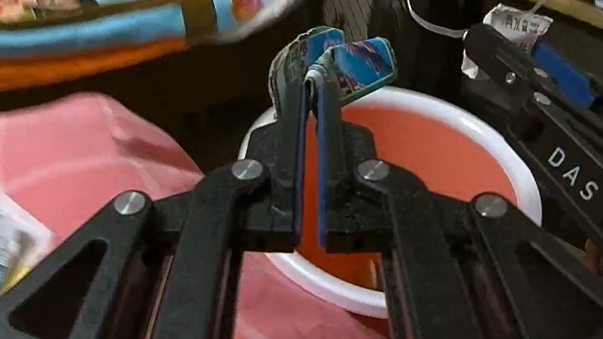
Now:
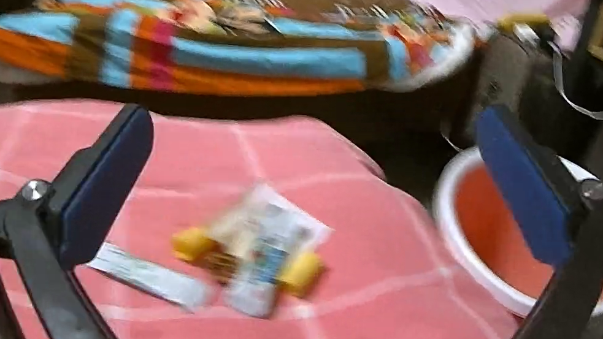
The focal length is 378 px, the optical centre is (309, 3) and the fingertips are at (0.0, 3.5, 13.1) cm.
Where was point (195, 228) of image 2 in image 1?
out of view
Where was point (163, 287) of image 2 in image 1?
out of view
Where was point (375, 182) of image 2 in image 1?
[124, 165]
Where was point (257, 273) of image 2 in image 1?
out of view
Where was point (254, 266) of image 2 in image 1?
out of view
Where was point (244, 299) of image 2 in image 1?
out of view
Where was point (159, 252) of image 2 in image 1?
out of view
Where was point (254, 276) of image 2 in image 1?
out of view
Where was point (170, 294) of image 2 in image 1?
out of view
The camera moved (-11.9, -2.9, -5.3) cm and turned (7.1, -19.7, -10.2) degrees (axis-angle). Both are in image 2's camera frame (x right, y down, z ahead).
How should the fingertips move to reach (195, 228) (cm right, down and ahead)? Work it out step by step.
Same point in image 1: out of view, so can't triangulate
Depth ≈ 18.9 cm
Right of the camera ≈ -6.8 cm
Down from the camera ≈ 13.5 cm
From the fingertips = (right, down, depth) - fingertips = (-6.8, 13.5, 18.9) - (0.0, 3.5, 13.1) = (-6.8, 10.0, 5.8) cm
Between the fingers? no
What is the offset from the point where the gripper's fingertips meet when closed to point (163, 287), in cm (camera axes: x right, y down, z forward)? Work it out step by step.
Same point in image 1: out of view, so can't triangulate
Depth ≈ 14.6 cm
Right of the camera ≈ -7.8 cm
Down from the camera ≈ 15.1 cm
From the fingertips = (right, down, depth) - fingertips = (-7.8, 15.1, 14.6) - (0.0, 3.5, 13.1) = (-7.8, 11.6, 1.5) cm
Between the fingers? no
